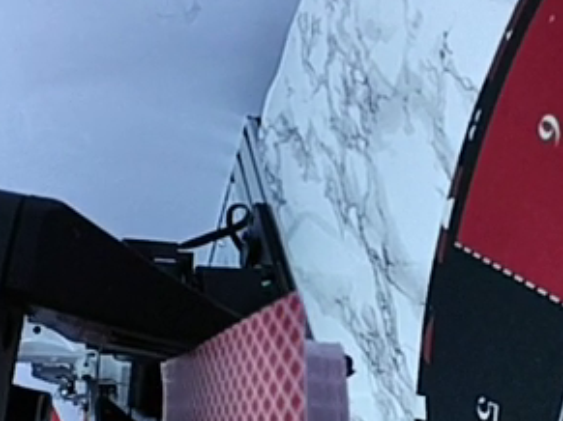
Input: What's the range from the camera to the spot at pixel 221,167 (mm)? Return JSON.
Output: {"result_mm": 714}
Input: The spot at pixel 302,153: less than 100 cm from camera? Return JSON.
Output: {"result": true}
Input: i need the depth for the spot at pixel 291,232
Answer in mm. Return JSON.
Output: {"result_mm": 517}
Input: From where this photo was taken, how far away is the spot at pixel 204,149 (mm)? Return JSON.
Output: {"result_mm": 695}
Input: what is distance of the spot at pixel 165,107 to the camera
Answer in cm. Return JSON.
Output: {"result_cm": 65.0}
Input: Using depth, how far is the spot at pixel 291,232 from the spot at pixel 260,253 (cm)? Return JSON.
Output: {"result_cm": 5.1}
